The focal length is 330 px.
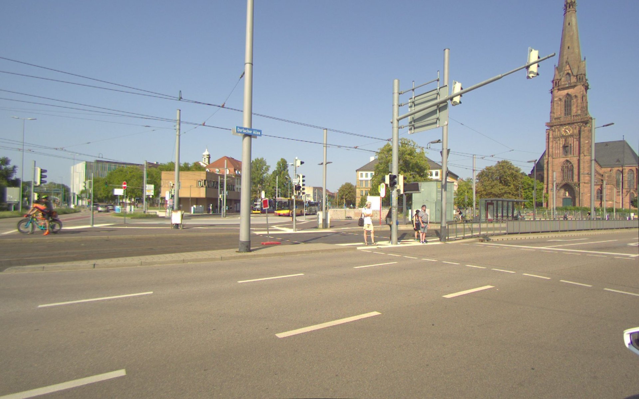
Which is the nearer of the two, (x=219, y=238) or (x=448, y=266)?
(x=448, y=266)

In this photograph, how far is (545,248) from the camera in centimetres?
1194

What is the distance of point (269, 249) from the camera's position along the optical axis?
34.0 feet

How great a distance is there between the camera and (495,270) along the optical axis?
7.42 meters

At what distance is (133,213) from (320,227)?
28.3m

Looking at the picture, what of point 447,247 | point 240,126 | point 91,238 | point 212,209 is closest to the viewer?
point 240,126

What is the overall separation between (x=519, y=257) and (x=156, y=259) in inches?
392

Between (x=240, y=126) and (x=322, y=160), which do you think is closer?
(x=240, y=126)

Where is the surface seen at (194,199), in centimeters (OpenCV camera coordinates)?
(-2523, -41, 6473)

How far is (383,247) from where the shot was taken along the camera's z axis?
39.1ft

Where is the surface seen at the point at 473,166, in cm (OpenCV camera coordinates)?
(1660, -375, 3597)

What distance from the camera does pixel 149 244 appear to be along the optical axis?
12.8 m

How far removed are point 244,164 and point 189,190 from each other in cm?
5513

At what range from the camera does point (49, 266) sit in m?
7.68

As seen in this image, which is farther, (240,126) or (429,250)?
(429,250)

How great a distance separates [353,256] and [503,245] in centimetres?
726

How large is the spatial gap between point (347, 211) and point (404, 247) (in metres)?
32.3

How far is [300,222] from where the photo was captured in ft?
91.8

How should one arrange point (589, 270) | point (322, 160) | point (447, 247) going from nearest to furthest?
1. point (589, 270)
2. point (447, 247)
3. point (322, 160)

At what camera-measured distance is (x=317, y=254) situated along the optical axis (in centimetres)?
1005

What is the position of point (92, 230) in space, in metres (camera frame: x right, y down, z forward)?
(-12.72, 1.51, 18.13)

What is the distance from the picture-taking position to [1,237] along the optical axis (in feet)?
43.6

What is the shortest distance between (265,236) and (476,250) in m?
9.76
